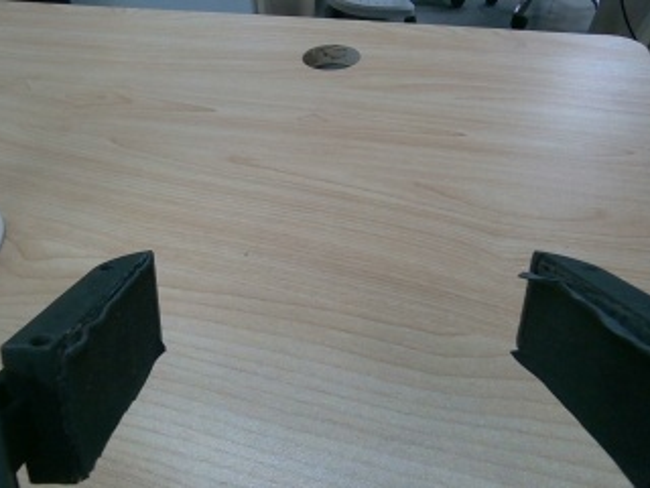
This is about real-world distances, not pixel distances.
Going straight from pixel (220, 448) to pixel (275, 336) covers 1.9 inches.
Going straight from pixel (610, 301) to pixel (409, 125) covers 9.7 inches.
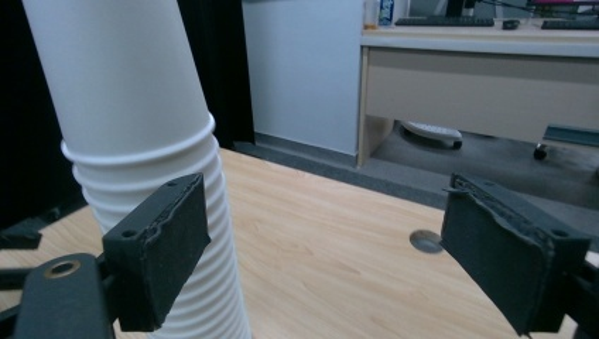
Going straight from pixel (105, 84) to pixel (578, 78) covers 59.3 inches.
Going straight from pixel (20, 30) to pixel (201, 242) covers 57.3 inches.
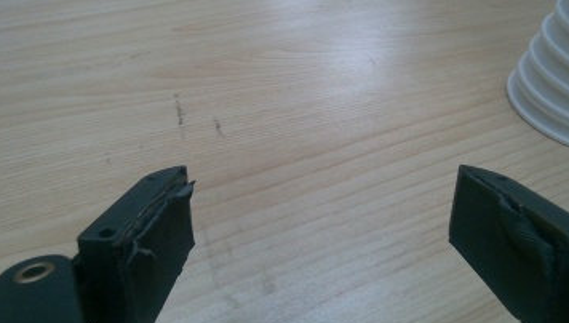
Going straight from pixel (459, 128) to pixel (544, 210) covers 6.0 inches.
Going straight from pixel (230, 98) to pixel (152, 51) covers 3.2 inches.
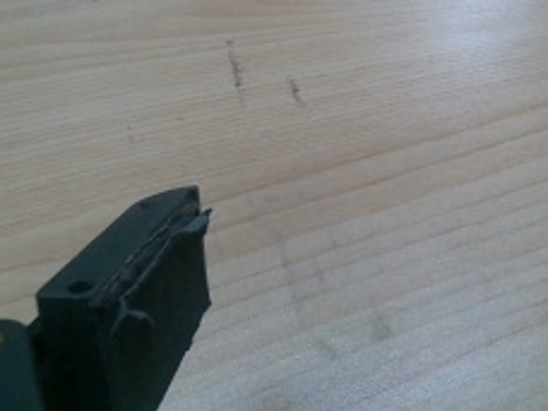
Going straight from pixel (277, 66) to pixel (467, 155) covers 3.4 inches.
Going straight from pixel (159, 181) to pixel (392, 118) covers 3.4 inches.
